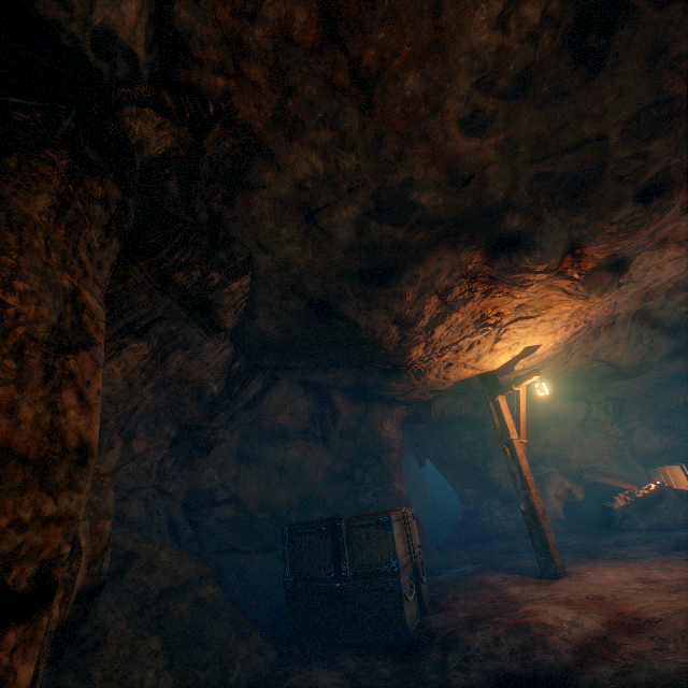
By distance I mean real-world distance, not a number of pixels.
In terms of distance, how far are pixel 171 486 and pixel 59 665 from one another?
381cm

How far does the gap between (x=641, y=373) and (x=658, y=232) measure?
23.5 feet

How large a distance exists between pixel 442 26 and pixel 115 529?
6799mm

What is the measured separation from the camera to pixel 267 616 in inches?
291

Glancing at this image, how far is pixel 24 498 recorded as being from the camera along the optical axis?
1345 millimetres

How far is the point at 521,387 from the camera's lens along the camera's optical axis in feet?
27.9

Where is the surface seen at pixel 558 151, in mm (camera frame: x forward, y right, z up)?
(3838, 2393, 2153)

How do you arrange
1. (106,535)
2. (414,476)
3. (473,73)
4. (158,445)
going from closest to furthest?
(106,535)
(473,73)
(158,445)
(414,476)

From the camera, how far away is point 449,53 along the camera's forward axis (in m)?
2.99

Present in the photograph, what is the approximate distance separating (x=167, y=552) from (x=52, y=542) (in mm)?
4447

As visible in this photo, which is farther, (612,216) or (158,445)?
(158,445)

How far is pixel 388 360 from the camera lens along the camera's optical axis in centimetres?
720

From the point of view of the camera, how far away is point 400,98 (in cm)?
326

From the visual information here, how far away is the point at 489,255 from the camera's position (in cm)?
525

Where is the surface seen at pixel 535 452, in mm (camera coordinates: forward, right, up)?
(15453, 8620, -4853)

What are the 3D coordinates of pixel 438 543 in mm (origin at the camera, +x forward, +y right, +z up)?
(15234, 4166, -8831)

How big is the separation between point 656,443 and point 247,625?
62.2 feet

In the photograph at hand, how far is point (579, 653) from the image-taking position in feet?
13.1

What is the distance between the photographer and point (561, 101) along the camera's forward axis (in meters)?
3.43

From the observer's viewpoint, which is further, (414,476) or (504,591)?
(414,476)

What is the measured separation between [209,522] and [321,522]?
3268 mm

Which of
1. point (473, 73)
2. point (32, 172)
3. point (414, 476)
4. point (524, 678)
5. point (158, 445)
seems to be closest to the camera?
point (32, 172)

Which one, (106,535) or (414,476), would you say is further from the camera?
(414,476)
